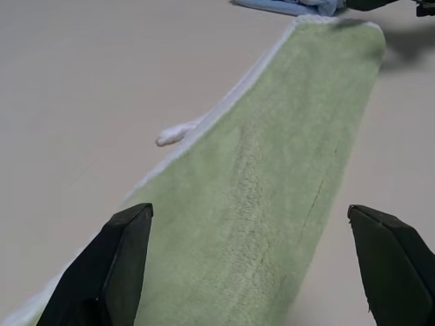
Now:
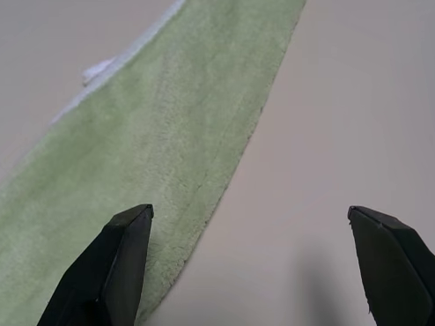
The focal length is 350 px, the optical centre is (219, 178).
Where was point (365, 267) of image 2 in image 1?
on the gripper
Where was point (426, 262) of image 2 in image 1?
on the gripper
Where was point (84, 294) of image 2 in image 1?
on the gripper
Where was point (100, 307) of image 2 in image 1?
on the gripper
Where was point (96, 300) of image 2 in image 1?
on the gripper
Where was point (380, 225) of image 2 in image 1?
on the gripper
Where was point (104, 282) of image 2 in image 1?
on the gripper
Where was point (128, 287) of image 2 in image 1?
on the gripper
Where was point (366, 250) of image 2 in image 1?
on the gripper
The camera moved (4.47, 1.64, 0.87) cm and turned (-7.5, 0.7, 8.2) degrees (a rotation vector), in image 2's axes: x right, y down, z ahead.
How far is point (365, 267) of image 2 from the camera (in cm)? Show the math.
In image 1: it moves with the camera, so can't triangulate
Estimated depth ≈ 10.6 cm
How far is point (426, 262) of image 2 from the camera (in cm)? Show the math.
In image 1: it moves with the camera, so can't triangulate
Estimated depth ≈ 8.2 cm
